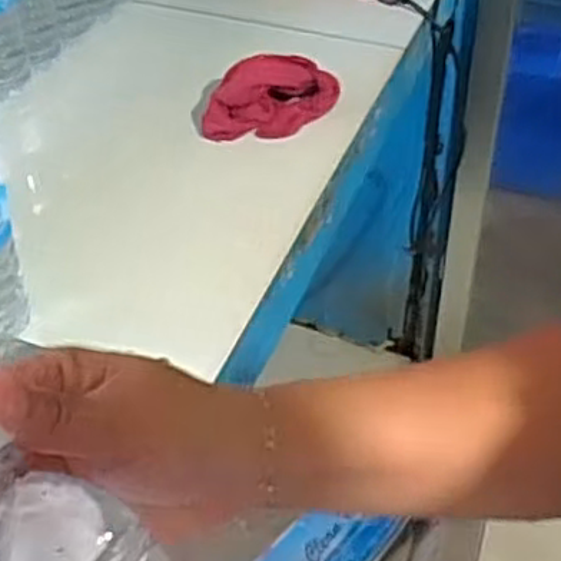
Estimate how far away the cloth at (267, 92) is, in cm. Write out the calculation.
Opposite edges: (200, 101), (340, 95)
Real size ≈ 14.6 cm
Apparent size = √((340 - 200)² + (101 - 95)²) = 140 px
Focal length ≈ 900 px
Distance from the camera = focal length · real size / apparent size = 900 · 14.6 / 140 = 93.9 cm
